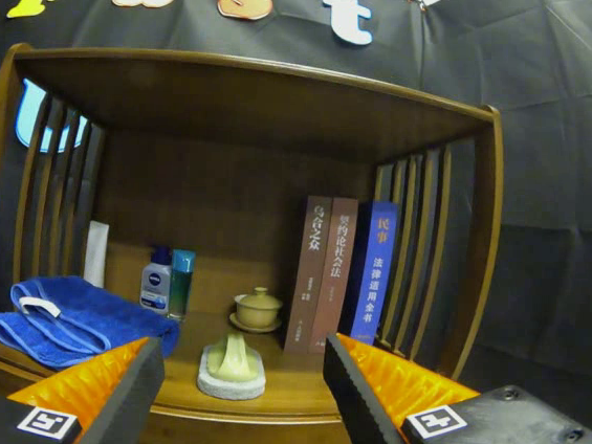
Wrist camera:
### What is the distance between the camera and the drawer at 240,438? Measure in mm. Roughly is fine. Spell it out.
Two hundred eighty-two millimetres

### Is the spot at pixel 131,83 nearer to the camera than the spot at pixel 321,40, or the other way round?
The spot at pixel 131,83

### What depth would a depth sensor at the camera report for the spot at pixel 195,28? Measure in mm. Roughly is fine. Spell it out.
Nine hundred thirty-nine millimetres

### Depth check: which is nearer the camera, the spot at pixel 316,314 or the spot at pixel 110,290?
The spot at pixel 316,314

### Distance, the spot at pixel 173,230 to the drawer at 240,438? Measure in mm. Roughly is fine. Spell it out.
Four hundred thirty-three millimetres

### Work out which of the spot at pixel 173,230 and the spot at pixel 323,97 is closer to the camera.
The spot at pixel 323,97

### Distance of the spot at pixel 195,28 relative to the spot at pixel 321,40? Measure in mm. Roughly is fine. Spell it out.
Four hundred forty-four millimetres

